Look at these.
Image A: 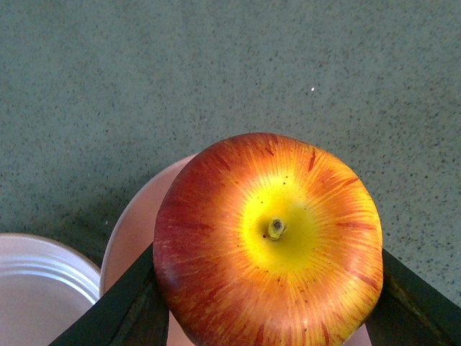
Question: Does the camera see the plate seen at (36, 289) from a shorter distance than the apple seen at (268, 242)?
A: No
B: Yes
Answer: A

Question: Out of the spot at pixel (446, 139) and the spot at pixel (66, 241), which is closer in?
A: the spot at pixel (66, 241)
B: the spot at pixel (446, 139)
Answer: A

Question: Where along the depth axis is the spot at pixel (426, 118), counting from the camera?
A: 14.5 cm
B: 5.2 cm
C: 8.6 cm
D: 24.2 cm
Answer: D

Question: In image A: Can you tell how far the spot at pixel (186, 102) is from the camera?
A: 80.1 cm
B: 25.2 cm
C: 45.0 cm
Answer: B

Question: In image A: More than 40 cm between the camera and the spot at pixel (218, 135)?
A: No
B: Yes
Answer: A

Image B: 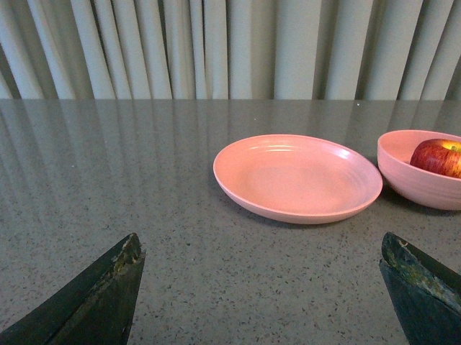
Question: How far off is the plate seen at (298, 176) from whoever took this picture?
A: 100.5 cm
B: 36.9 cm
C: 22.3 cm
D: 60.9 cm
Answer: B

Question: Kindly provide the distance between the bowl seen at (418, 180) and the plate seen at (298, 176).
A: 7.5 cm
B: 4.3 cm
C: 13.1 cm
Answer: C

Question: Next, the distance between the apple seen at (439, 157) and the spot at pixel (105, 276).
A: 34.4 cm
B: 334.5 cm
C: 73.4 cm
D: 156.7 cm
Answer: A

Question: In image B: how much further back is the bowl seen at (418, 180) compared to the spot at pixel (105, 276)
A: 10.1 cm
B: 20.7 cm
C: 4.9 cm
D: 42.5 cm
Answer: B

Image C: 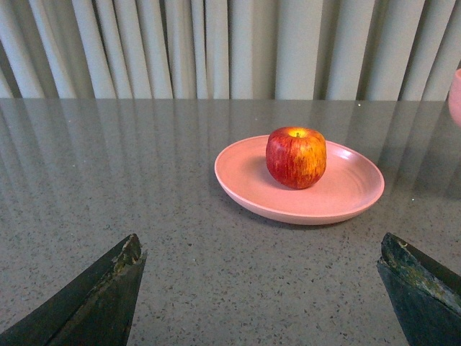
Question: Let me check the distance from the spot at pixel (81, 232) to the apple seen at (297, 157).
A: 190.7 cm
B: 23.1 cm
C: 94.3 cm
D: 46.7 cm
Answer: B

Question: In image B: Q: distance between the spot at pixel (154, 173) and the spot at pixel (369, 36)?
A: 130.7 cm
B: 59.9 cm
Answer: B

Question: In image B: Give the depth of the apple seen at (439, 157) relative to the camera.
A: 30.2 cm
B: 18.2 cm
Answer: A

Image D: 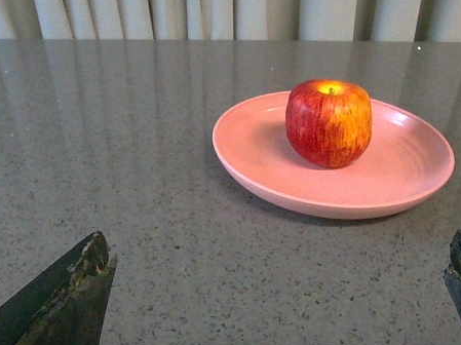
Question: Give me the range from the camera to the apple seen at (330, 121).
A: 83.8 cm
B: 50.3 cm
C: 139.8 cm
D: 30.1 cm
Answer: D

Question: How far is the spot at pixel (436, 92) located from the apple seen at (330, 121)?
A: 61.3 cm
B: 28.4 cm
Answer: B

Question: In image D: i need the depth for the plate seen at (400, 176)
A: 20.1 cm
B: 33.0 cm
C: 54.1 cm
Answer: B

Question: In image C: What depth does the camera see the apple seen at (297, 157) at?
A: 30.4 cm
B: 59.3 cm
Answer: A

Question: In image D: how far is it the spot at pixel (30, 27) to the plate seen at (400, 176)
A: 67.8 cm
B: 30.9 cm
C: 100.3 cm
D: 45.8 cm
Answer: A

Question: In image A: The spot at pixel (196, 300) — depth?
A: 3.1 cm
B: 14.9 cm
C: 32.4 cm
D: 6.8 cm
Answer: D

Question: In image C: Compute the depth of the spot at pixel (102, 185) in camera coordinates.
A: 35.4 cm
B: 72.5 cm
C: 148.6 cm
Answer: A

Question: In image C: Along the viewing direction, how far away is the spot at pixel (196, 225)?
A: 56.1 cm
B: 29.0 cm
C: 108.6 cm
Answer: B

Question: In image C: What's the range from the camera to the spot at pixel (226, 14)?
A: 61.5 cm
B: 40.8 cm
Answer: A

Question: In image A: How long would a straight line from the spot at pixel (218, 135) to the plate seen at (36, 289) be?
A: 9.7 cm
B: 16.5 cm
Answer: B

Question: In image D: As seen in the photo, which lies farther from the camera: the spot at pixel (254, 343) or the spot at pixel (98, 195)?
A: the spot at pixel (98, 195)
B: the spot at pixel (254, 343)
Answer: A

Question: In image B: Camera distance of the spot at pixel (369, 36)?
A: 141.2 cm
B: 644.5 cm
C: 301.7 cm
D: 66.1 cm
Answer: D

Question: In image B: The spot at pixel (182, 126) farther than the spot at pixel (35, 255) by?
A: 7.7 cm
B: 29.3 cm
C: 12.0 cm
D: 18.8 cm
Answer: B

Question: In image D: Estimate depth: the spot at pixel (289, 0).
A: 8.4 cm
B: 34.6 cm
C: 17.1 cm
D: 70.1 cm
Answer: D

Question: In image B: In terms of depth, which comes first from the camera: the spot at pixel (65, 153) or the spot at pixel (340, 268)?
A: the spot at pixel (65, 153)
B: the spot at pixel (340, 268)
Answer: B

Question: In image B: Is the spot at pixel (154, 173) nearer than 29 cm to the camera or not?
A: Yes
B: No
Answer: B

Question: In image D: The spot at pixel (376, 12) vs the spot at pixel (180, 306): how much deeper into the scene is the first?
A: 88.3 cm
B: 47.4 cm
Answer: B

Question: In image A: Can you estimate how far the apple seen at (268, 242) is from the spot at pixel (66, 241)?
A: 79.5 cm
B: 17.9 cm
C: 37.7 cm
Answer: B

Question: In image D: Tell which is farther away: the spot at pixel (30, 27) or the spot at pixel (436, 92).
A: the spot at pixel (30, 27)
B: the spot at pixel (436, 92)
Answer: A

